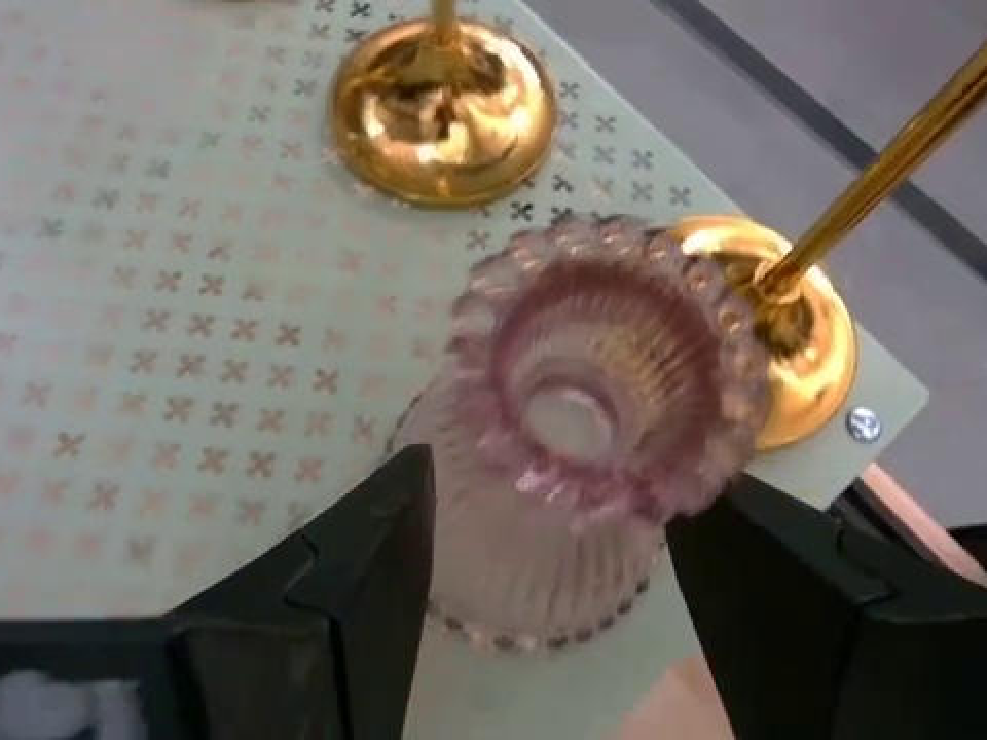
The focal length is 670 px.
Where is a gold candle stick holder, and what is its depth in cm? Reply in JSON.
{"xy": [445, 99], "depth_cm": 17.9}
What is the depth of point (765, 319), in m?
0.156
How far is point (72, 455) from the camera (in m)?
0.156
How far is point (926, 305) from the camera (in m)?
1.306
